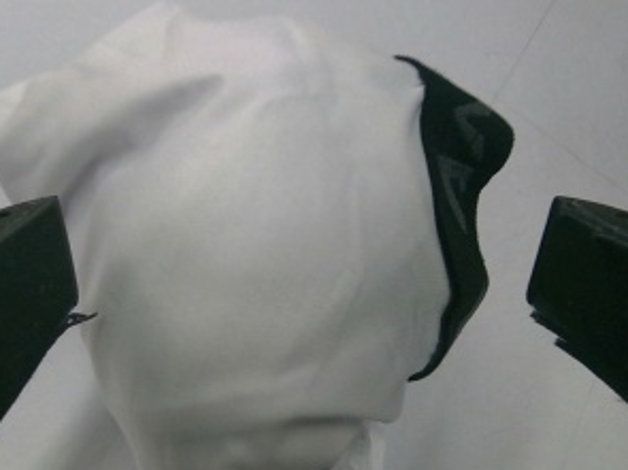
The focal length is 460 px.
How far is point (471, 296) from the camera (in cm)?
11.6
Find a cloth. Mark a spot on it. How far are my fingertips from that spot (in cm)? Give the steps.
Where the fingertips would meet: pixel (290, 235), depth ≈ 10.8 cm
Cloth: pixel (267, 277), depth ≈ 8.6 cm
Ahead = object depth − fingertip depth = 8.6 − 10.8 = -2.2 cm
Right of the fingertips ≈ -0.5 cm
Down from the fingertips ≈ 0.9 cm
Straight-line distance = √(ahead² + right² + down²) = √((-2.2)² + (-0.5)² + 0.9²) = 2.4 cm
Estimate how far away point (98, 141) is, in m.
0.10
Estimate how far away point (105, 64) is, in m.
0.10
